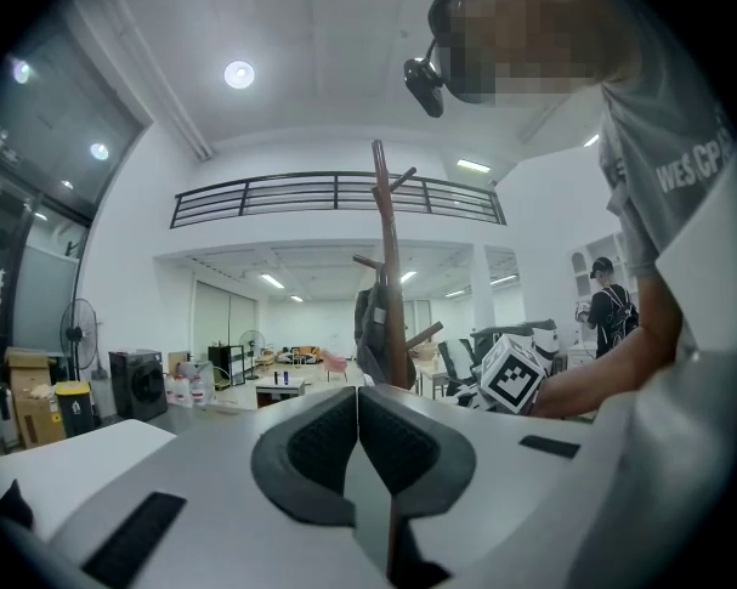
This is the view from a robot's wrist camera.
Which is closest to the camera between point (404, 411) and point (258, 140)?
point (404, 411)
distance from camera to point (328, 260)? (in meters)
3.35
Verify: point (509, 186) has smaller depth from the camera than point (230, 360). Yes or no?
Yes
